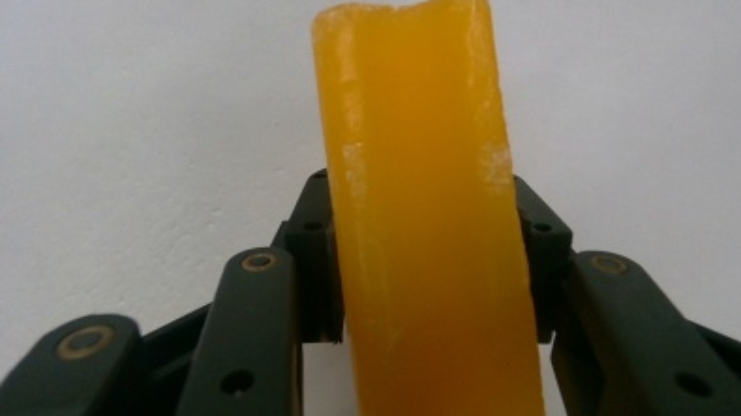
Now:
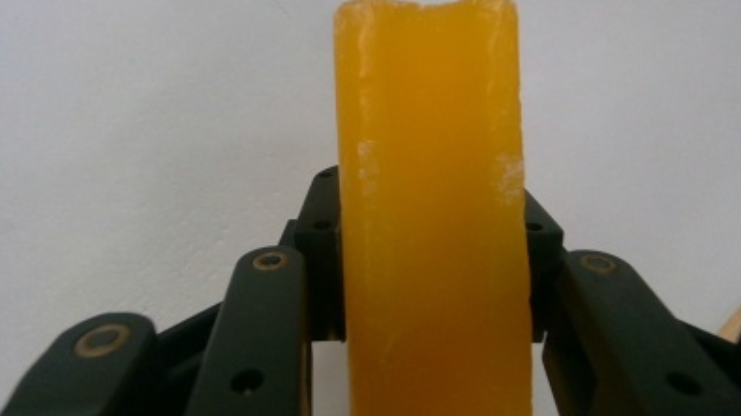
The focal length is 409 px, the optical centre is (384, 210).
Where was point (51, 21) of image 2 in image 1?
out of view
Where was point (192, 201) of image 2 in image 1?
[180, 175]
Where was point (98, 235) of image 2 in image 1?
[72, 209]
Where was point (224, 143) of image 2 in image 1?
[220, 108]
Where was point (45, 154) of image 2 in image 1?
[14, 110]
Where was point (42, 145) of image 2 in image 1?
[10, 99]
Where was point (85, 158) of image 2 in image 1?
[59, 117]
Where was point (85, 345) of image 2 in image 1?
on the gripper
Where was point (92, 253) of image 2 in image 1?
[65, 230]
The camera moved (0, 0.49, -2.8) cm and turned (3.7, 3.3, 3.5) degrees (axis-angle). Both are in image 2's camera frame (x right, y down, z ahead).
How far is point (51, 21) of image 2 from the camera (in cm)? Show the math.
Same point in image 1: out of view, so can't triangulate
Depth by eye ≈ 16.0 cm
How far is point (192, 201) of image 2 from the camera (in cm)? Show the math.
Same point in image 1: (180, 175)
Lens distortion: small
Without the rotation = (180, 175) rotated by (-3.7, -3.3, -3.5) degrees = (149, 214)
Parallax in x = 149 − 192 = -43 px
Pixels from centre = 149 − 384 = -235 px
Depth = (focal length × move right − pixels from centre × move ahead) / parallax = (409 × 0 − (-235) × (-2.8)) / (-43) = (0 − 658) / (-43) = -658 / (-43) = 15.3 cm
